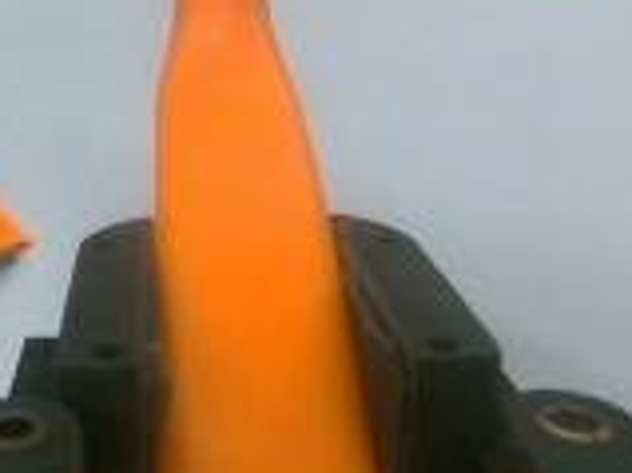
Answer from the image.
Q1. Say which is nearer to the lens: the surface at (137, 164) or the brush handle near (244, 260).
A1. brush handle near (244, 260)

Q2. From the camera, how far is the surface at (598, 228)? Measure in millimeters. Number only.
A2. 215

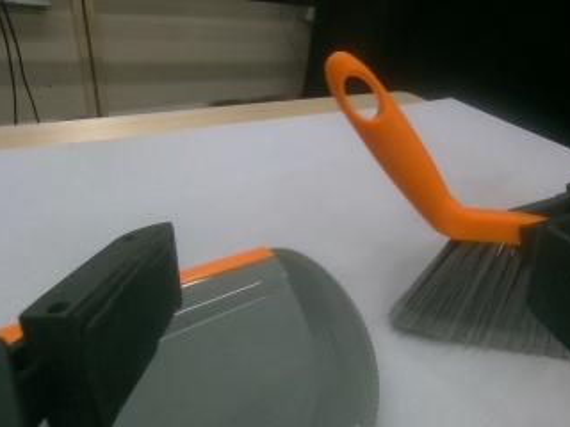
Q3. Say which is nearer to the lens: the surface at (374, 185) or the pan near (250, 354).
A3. pan near (250, 354)

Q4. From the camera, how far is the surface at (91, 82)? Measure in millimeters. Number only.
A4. 1343

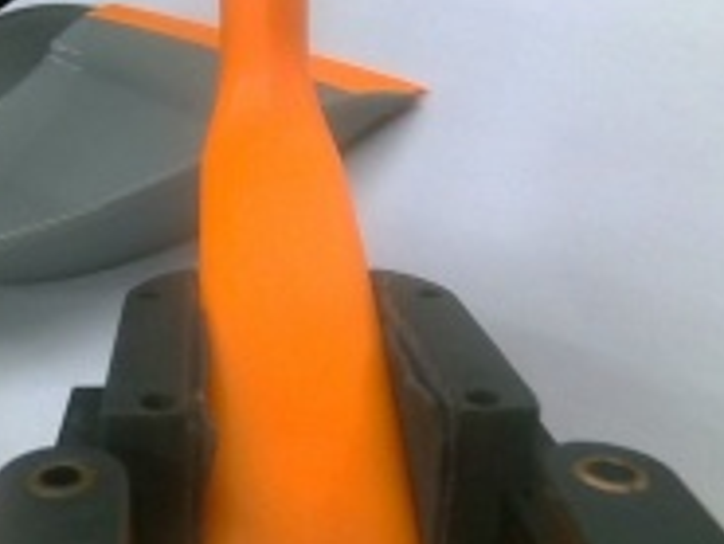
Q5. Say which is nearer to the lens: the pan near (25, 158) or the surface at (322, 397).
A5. surface at (322, 397)

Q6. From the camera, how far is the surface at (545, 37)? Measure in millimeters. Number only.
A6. 250

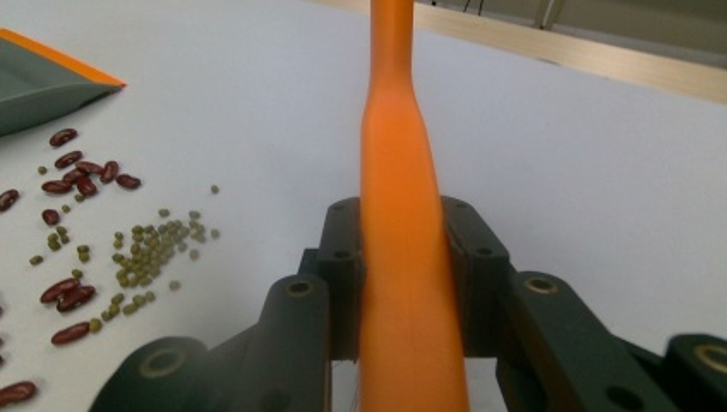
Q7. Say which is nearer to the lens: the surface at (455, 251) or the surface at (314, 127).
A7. surface at (455, 251)

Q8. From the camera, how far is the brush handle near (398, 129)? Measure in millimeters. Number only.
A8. 89

